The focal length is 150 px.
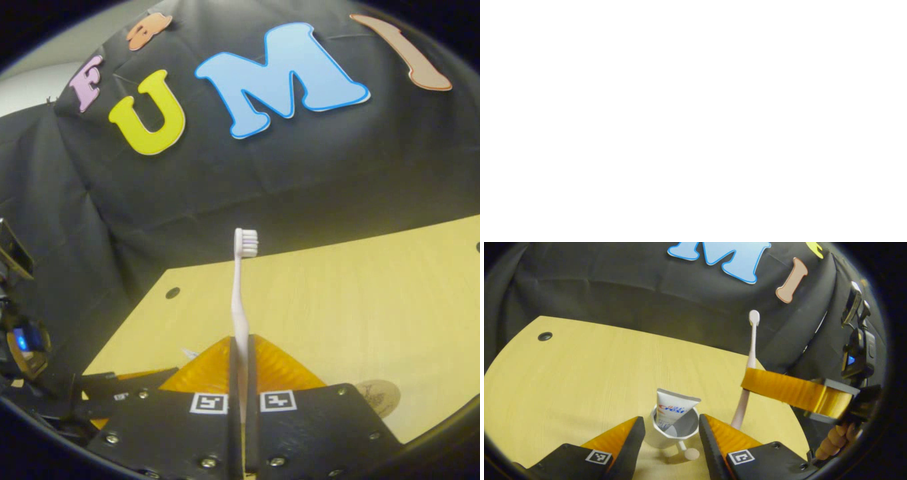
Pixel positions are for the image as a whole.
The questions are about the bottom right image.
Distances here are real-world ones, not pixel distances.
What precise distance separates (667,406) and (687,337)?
0.548m

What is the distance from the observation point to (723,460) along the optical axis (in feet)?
0.226

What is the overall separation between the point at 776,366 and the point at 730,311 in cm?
50.2

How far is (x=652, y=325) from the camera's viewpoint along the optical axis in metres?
0.594

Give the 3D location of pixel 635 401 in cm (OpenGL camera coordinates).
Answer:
(-13.8, -10.8, -30.3)

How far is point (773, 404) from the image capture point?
1.781 ft

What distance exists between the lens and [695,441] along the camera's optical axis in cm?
28.8

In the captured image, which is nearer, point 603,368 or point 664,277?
point 603,368

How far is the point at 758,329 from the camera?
2.213ft

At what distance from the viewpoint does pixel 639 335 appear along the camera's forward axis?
1.765 ft

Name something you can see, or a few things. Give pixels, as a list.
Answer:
- cup (674, 429)

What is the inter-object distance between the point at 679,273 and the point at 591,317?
1.453ft

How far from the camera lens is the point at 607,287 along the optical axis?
1.401 feet

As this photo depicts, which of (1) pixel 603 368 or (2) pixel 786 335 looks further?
(2) pixel 786 335

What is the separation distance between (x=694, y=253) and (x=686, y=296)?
21.0cm

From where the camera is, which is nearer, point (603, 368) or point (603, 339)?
point (603, 368)

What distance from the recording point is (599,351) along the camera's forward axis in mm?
366

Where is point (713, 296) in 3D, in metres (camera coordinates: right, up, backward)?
(0.084, 0.305, -0.544)
